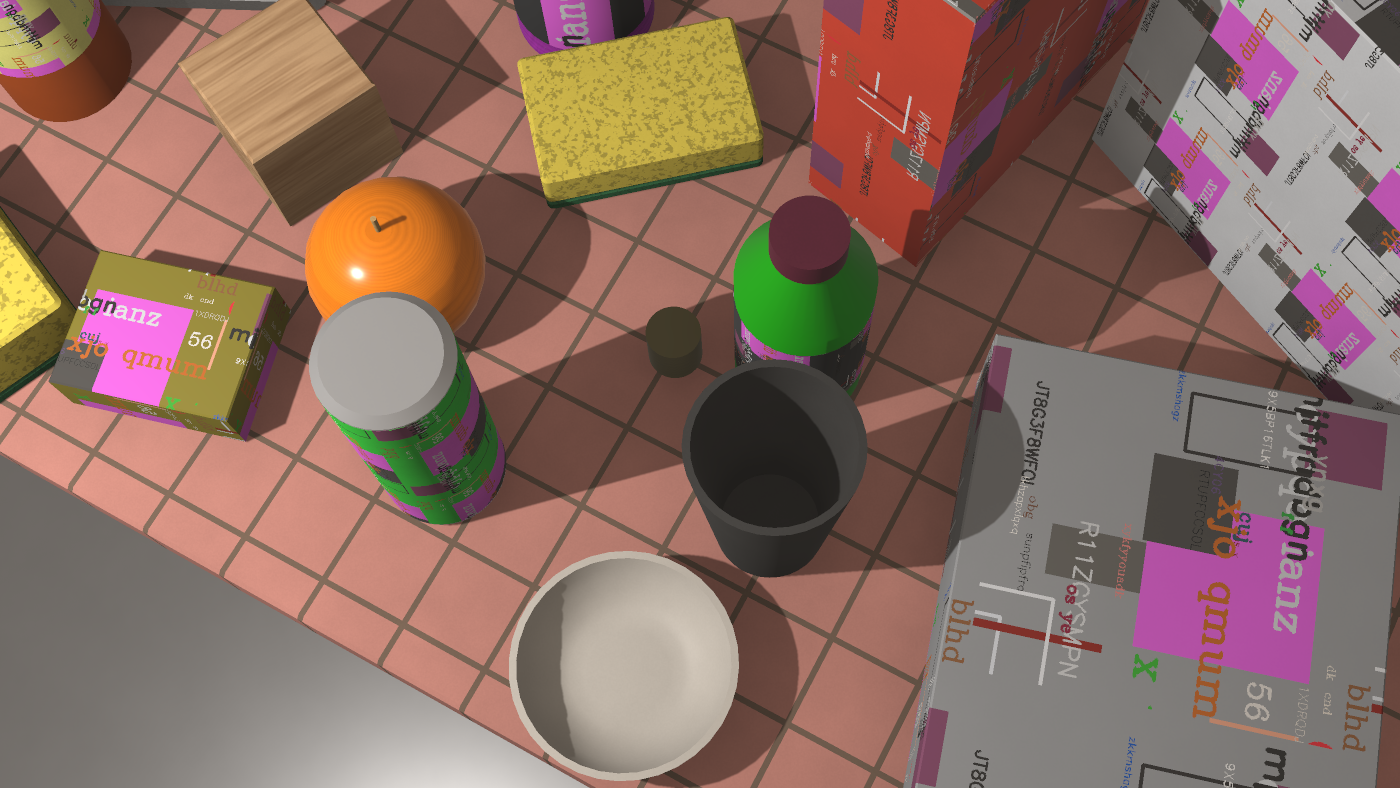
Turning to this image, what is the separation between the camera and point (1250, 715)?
588 mm

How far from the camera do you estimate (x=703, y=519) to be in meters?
0.680

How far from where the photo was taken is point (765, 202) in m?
0.731

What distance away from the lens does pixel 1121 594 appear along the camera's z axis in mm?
605

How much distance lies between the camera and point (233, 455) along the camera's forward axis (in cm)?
69.6

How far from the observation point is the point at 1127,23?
727mm

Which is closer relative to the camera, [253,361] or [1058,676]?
[1058,676]

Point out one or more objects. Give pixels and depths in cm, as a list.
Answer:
- bottle (806, 291): 59.4 cm
- box (171, 345): 68.3 cm

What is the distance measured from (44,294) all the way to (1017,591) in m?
0.424

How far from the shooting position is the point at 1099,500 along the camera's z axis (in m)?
0.618

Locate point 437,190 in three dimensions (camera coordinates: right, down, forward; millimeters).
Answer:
(-111, -86, 676)

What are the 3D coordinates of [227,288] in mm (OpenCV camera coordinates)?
(-205, -46, 692)

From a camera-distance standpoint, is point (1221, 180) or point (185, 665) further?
point (185, 665)

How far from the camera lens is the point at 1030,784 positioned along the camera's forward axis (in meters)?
0.582

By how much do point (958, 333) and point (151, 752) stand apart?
1065 millimetres

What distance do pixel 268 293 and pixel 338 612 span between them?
5.55 inches

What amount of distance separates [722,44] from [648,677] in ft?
0.942
